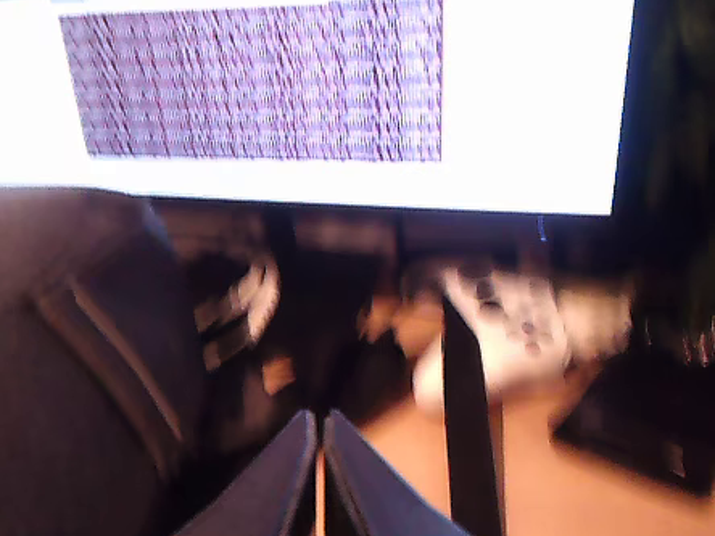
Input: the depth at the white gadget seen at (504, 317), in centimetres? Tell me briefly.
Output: 50.8 centimetres.
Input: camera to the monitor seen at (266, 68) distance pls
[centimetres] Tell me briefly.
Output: Depth: 48.7 centimetres.
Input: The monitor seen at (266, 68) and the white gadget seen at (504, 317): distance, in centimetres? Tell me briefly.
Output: Somewhere around 23.4 centimetres.
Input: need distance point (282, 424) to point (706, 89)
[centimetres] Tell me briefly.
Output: They're about 32.7 centimetres apart.
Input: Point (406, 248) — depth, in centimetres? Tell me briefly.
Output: It's 64.9 centimetres away.
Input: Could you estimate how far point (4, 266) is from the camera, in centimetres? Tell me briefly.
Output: Approximately 35.0 centimetres.
